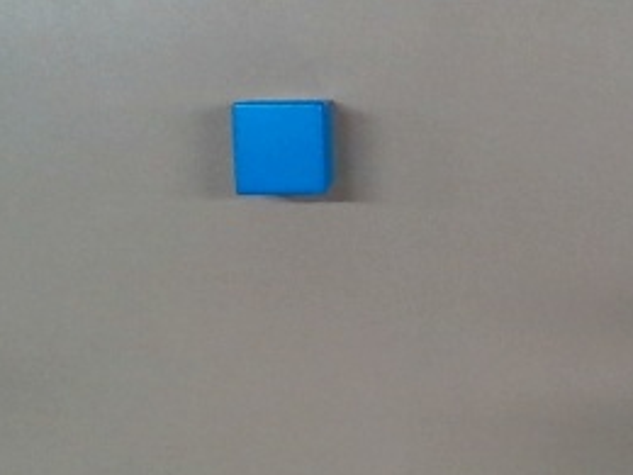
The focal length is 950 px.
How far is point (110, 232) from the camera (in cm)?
56.1
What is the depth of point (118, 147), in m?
0.553
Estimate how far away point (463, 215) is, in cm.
56.0
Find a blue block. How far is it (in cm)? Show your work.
Position in the image: (283, 140)
Opposite edges: (234, 148), (332, 148)
Size in pixels = 332 - 234 = 98 px
True size: about 5.2 cm
Depth = focal length * true size / size in pixels = 950 * 5.2 / 98 = 50.4 cm
